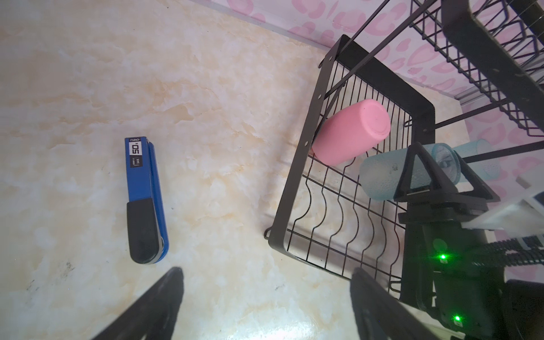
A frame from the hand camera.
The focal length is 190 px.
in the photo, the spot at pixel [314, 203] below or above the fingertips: above
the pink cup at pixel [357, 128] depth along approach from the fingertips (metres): 0.197
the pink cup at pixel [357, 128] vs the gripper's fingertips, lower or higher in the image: higher
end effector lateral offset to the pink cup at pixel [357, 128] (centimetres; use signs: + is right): 13.3
